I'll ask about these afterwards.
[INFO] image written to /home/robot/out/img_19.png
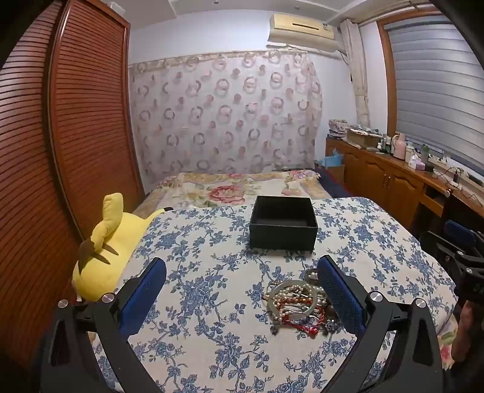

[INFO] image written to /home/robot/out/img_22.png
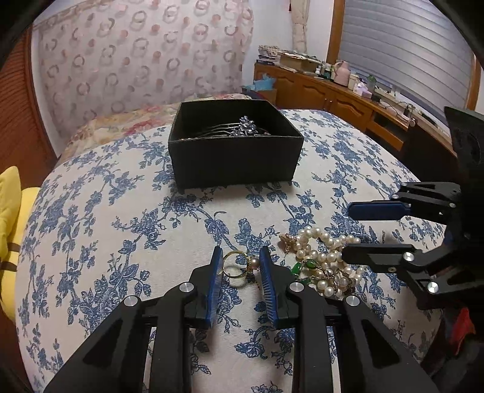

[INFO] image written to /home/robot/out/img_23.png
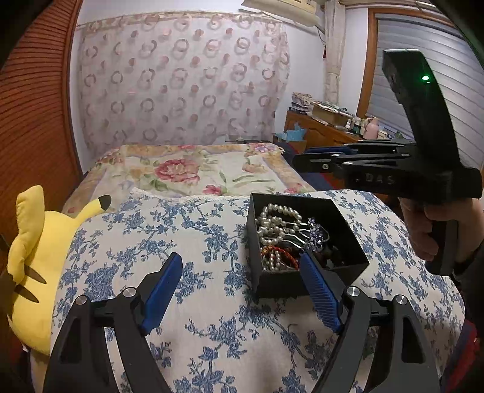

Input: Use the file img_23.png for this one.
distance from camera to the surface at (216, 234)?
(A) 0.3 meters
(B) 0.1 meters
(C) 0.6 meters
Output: (A)
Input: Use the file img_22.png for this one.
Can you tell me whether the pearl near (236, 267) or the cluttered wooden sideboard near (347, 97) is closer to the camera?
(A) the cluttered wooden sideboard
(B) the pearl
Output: (B)
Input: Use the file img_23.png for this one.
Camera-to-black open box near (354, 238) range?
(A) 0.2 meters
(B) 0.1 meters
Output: (A)
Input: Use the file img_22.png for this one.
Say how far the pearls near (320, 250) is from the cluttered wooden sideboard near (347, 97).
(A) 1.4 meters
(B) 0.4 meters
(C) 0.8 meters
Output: (A)
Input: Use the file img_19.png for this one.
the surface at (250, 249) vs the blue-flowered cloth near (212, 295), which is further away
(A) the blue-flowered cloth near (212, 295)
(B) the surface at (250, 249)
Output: (B)
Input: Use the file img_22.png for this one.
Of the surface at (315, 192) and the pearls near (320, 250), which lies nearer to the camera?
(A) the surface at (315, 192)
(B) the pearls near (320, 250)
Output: (B)
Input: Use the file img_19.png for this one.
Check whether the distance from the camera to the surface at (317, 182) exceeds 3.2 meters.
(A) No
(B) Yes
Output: (A)
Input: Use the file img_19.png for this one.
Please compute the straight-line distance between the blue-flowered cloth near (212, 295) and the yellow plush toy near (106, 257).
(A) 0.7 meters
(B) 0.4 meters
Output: (B)
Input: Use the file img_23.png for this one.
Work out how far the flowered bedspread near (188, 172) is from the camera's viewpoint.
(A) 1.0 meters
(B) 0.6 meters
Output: (A)
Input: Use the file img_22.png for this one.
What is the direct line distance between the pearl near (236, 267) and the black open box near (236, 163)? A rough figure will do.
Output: 0.1 meters.
